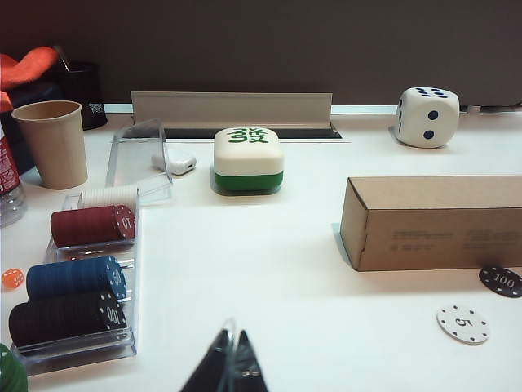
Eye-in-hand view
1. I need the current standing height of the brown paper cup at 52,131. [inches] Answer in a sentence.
Its top is 3.6 inches up.
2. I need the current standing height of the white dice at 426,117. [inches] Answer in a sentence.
I'd say 3.1 inches.
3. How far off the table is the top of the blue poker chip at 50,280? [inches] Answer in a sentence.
It reaches 1.8 inches.
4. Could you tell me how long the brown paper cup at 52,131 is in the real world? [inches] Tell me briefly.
Probably 4.3 inches.
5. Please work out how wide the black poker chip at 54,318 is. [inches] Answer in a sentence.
I'd put it at 1.1 inches.
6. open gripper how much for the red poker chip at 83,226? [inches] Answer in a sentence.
My estimate is 1.3 inches.
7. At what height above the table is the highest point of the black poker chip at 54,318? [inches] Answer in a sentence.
It reaches 1.7 inches.
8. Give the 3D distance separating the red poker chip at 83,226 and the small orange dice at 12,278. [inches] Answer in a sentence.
I get 2.7 inches.
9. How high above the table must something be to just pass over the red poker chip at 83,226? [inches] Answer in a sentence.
It reaches 1.7 inches.
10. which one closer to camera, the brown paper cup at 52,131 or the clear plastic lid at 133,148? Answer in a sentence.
The brown paper cup is nearer the lens.
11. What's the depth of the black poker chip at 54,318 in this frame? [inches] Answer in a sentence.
The black poker chip at 54,318 sits about 9.5 inches away.
